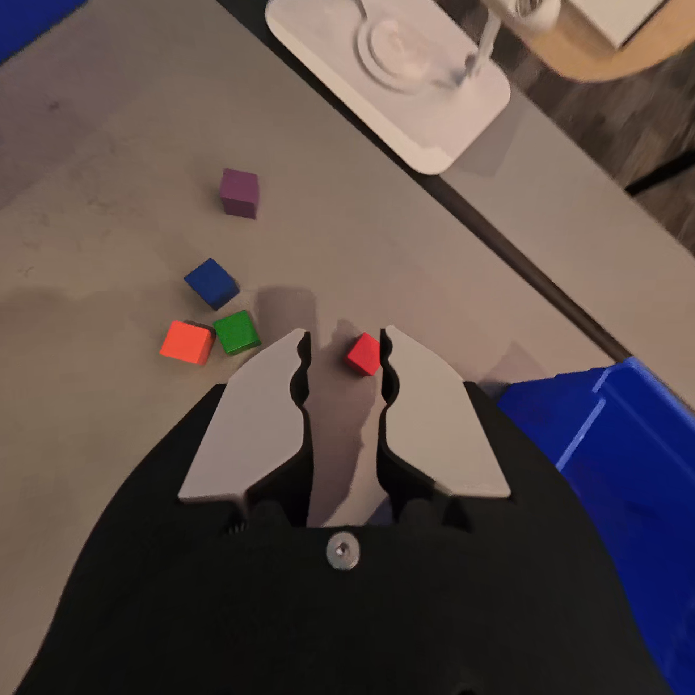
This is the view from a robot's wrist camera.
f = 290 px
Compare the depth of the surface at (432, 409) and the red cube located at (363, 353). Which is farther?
The red cube located at (363, 353).
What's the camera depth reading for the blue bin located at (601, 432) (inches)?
Approx. 9.4 inches.
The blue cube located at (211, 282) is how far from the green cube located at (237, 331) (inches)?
Approx. 1.6 inches.
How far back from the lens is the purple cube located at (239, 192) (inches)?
Approx. 8.8 inches.
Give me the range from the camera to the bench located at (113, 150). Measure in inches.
Approx. 9.2 inches.
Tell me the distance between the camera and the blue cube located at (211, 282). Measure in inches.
Approx. 8.3 inches.
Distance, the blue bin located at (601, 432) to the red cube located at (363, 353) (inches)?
Approx. 8.1 inches.
